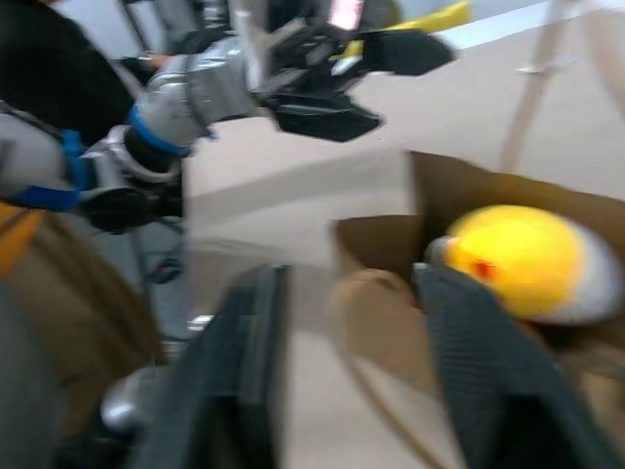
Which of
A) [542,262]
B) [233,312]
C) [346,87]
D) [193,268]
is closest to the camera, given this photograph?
[233,312]

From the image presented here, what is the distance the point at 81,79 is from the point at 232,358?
3.491ft

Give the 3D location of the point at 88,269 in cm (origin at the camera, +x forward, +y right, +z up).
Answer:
(88.5, -50.8, -8.0)

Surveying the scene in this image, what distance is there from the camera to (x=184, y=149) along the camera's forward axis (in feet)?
1.161

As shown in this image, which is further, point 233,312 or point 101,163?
point 101,163

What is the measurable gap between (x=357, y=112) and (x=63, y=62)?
0.931 metres

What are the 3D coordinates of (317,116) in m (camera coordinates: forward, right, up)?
(0.267, 0.003, 0.080)

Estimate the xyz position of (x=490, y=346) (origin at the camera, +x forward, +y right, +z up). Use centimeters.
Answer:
(6.8, 3.1, -1.9)

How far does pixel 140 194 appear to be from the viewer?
354 mm

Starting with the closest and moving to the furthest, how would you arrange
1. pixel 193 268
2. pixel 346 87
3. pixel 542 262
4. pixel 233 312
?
1. pixel 233 312
2. pixel 542 262
3. pixel 346 87
4. pixel 193 268

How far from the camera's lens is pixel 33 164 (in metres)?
0.301

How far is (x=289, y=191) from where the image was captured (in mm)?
463

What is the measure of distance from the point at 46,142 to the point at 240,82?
0.557ft

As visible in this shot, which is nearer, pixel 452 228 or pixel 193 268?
pixel 452 228

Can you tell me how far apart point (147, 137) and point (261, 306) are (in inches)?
12.31

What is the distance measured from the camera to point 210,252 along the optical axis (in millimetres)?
424

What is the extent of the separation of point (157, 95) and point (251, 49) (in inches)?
4.61

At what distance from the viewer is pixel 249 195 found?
0.476 meters

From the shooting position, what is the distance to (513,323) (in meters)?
0.073

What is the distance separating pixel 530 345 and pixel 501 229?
5.79 inches

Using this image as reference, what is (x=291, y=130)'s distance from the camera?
288mm

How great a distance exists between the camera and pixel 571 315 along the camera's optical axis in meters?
0.197

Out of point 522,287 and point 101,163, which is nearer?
point 522,287
